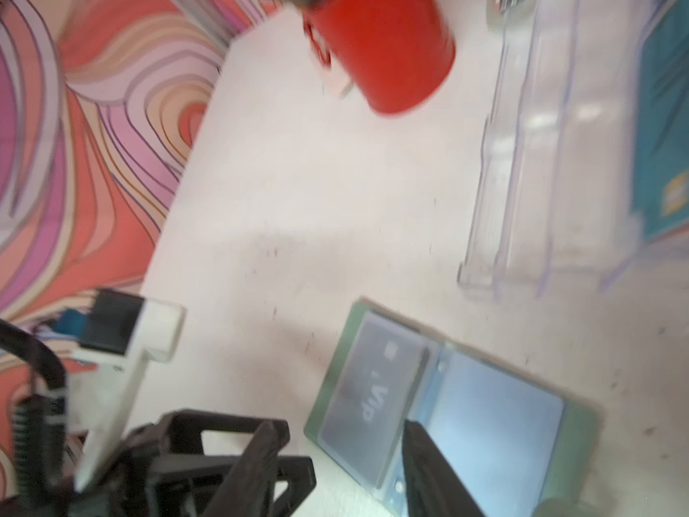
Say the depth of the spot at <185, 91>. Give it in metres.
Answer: Depth: 0.613 metres.
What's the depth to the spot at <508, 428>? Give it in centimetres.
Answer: That's 18.4 centimetres.
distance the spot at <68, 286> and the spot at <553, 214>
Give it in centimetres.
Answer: It comes to 62.7 centimetres.
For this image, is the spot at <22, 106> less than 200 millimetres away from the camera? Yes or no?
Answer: No
